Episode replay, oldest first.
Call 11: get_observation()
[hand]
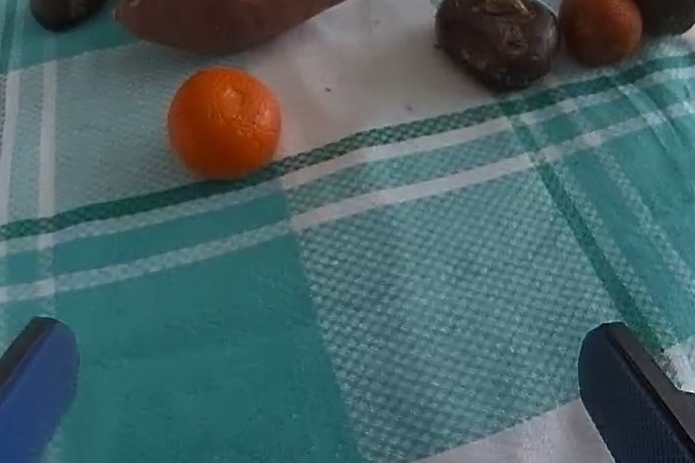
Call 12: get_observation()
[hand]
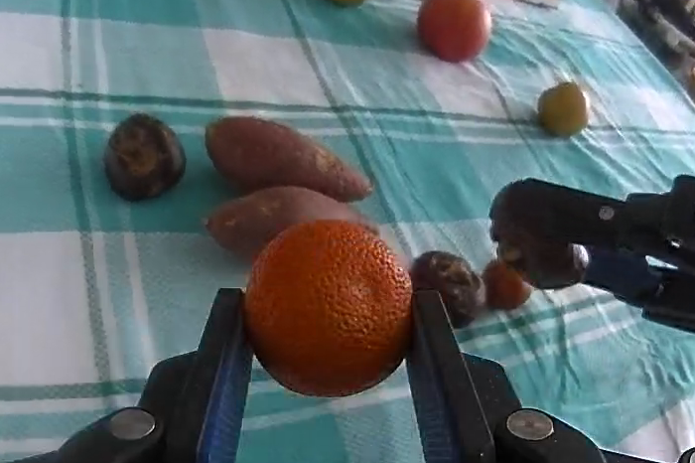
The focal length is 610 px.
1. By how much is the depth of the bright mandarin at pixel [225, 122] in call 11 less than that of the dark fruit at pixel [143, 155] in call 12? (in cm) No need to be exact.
12
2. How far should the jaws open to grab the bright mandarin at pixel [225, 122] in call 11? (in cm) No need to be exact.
3
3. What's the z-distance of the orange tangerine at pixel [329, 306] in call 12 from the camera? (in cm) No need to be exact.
10
